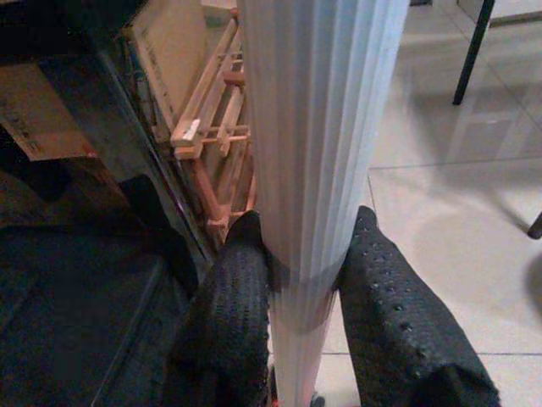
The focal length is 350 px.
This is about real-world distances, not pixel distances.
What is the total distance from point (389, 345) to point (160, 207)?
56.3 cm

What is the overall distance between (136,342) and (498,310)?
75.1cm

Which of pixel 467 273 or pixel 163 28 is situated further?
pixel 467 273

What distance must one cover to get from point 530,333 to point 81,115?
0.914 meters

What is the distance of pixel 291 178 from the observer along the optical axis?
61mm

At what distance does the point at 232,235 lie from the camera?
0.275 ft

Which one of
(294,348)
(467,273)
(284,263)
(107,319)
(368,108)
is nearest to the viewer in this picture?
(368,108)

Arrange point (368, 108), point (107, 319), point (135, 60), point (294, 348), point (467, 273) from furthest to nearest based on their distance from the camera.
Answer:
point (467, 273)
point (107, 319)
point (135, 60)
point (294, 348)
point (368, 108)

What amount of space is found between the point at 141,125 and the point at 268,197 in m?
0.457

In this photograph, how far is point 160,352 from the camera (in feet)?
2.177

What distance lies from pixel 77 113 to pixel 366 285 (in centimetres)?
46.6

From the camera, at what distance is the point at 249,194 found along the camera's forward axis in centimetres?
74.0

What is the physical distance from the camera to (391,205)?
3.133ft

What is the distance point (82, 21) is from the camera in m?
0.357

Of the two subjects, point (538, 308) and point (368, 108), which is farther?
point (538, 308)

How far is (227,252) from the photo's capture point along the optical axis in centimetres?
7.6

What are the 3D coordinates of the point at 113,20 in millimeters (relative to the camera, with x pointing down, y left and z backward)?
(-229, 196, -421)

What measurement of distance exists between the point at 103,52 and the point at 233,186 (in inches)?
15.32

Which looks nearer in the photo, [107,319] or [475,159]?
[107,319]

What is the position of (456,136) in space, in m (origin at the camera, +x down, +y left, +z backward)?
(-0.219, -0.599, -1.090)

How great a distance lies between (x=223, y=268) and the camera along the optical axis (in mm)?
70

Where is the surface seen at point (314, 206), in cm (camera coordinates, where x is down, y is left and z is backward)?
(0.0, -0.8, -6.4)

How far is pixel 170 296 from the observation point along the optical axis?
698 millimetres
